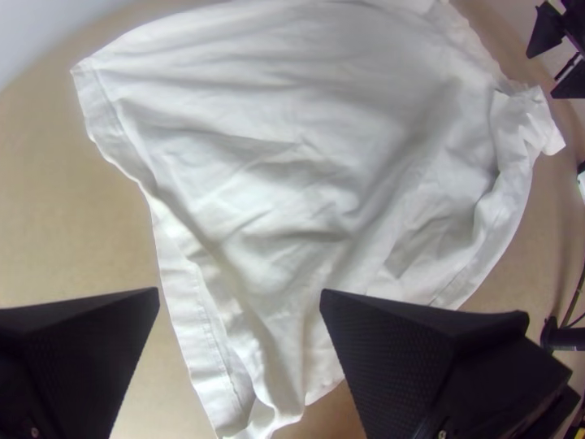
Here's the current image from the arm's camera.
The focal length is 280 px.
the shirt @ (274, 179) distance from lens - 219 millimeters
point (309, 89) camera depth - 253 millimeters
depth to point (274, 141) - 234 millimeters
